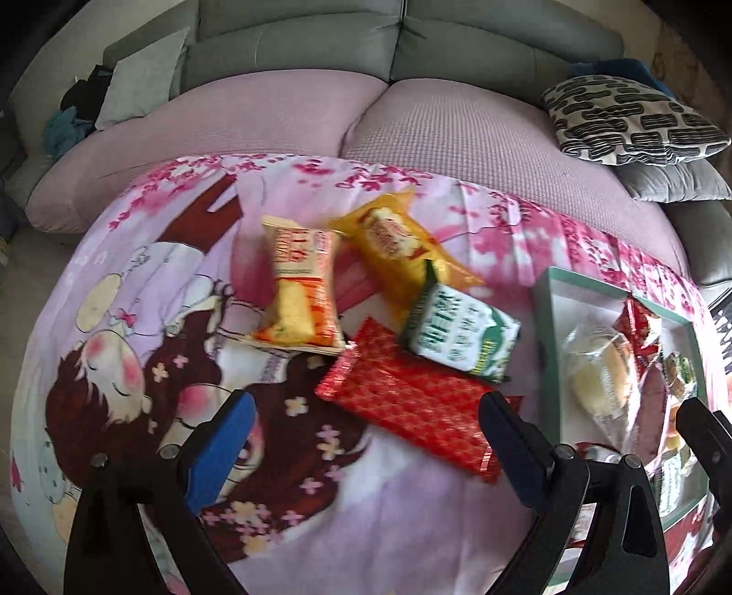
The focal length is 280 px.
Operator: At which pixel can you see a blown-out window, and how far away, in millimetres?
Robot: This photo doesn't show any blown-out window.
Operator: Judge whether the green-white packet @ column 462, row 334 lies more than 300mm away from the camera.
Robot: No
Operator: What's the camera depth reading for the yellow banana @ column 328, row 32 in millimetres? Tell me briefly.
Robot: No yellow banana in view, so I can't say.
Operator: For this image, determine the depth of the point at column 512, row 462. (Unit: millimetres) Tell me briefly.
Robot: 76mm, roughly.
